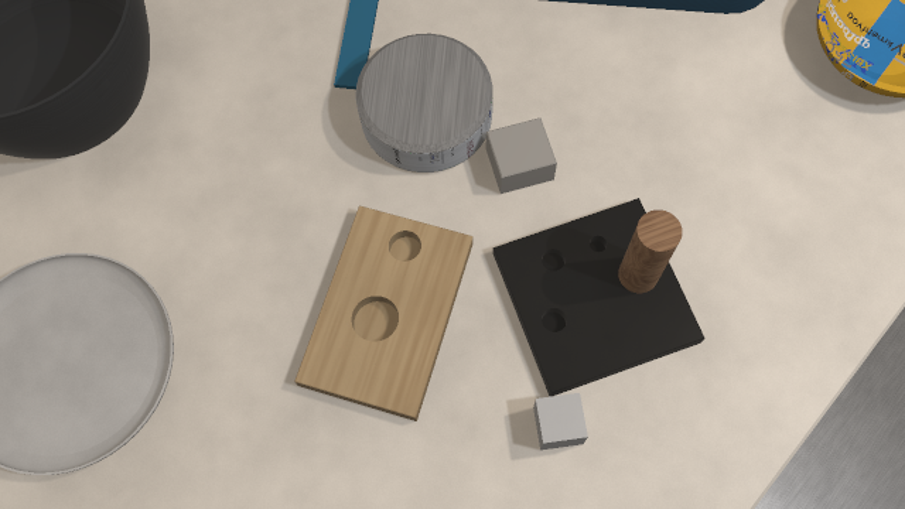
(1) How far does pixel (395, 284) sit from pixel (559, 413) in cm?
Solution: 12.3 centimetres
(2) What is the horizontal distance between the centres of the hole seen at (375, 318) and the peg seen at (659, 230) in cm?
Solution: 15.7 centimetres
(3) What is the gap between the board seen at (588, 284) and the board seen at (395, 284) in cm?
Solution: 1.3 centimetres
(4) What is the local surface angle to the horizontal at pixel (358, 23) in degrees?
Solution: 0°
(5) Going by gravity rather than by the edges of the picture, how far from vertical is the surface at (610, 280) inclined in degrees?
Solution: 90°
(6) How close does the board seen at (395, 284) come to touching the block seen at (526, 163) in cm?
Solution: 3.7 centimetres
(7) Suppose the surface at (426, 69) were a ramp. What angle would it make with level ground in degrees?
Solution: 0°
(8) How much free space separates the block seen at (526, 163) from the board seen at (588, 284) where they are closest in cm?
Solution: 3.3 centimetres
